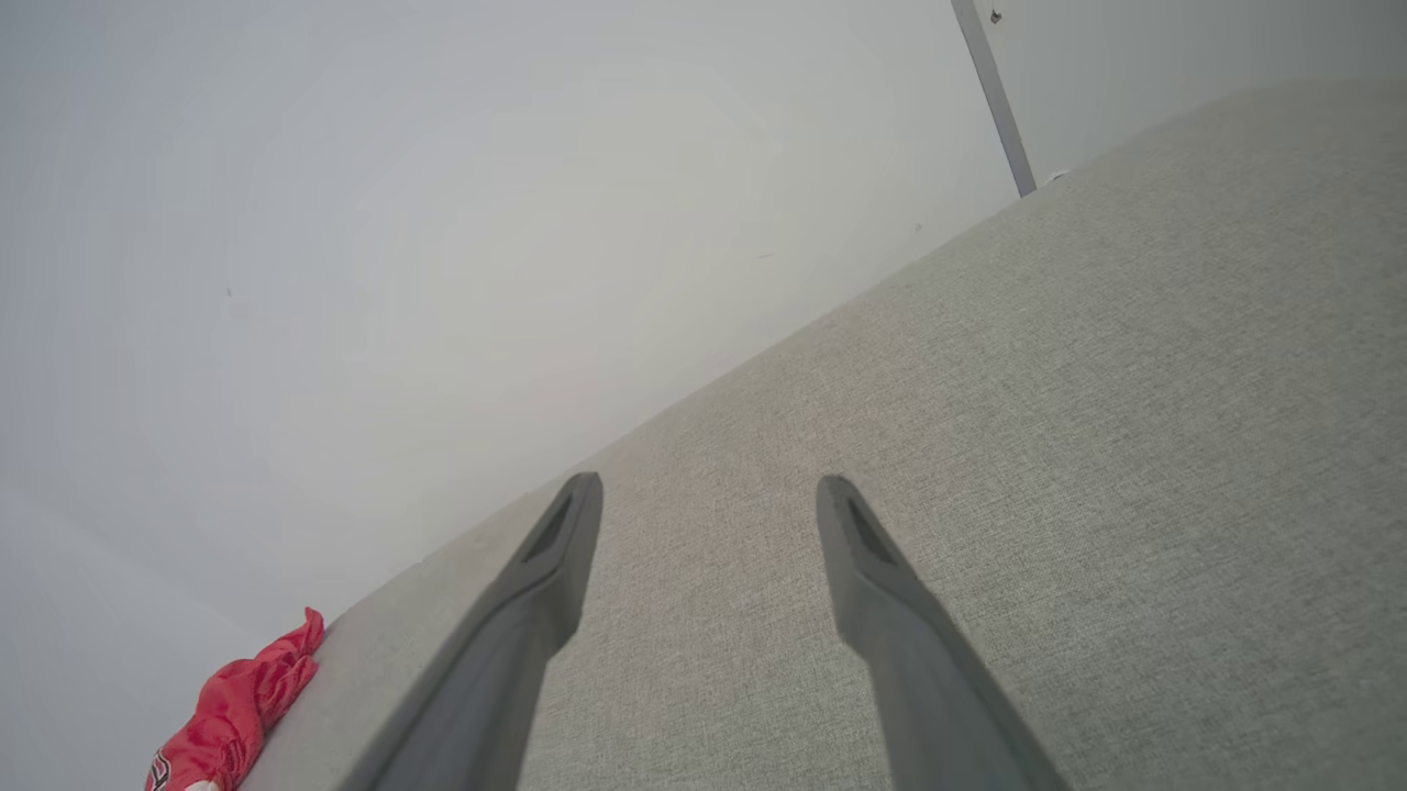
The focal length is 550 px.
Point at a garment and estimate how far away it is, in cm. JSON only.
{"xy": [207, 756], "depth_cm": 44.4}
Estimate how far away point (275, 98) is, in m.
0.50
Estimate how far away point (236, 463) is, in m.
0.71
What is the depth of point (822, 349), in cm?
37.9
